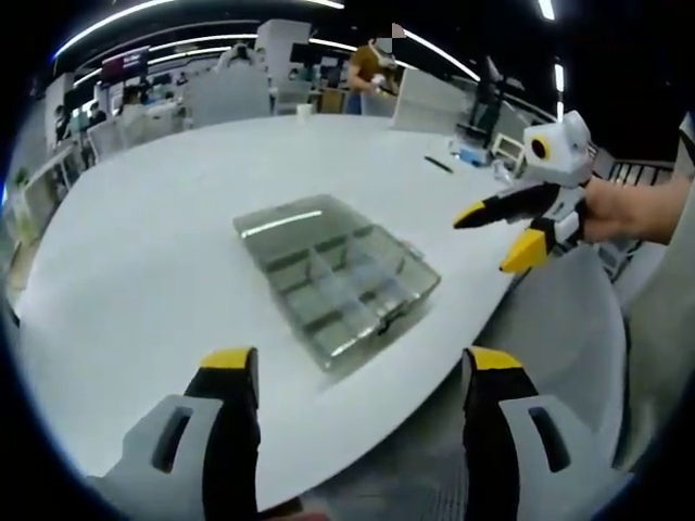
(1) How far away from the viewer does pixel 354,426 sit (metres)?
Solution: 0.163 metres
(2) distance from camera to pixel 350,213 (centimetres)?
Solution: 35.0 centimetres
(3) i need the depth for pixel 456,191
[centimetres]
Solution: 59.3 centimetres
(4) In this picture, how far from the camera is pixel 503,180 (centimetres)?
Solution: 84.6 centimetres
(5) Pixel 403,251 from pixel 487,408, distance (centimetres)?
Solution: 23.3 centimetres
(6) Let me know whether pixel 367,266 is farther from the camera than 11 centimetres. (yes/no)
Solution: Yes
